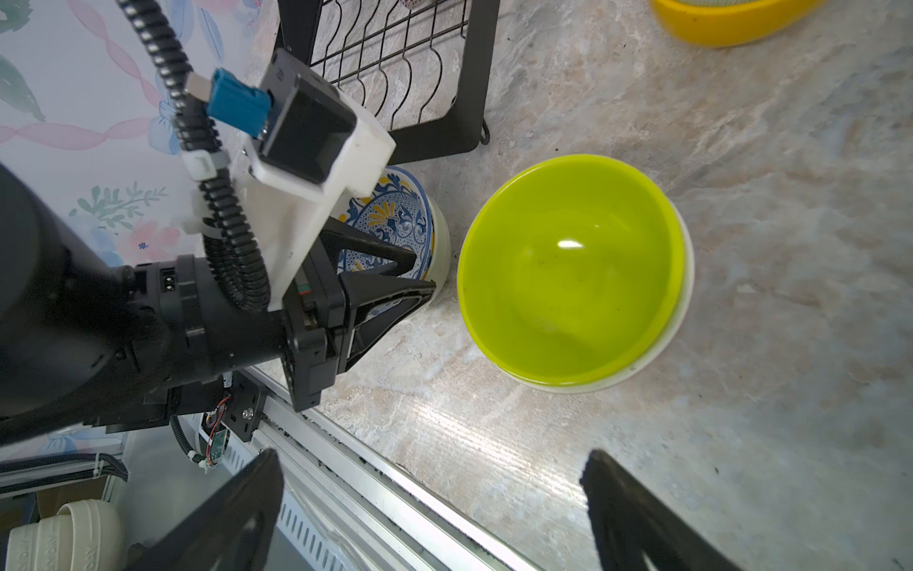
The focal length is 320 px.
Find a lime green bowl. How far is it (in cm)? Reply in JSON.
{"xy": [568, 272], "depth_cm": 20.7}
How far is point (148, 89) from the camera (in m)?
0.57
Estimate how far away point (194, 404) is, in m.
0.43
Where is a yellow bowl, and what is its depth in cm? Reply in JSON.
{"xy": [717, 24], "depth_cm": 17.9}
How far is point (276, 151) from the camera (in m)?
0.11
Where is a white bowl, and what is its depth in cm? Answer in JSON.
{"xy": [686, 296], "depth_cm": 13.9}
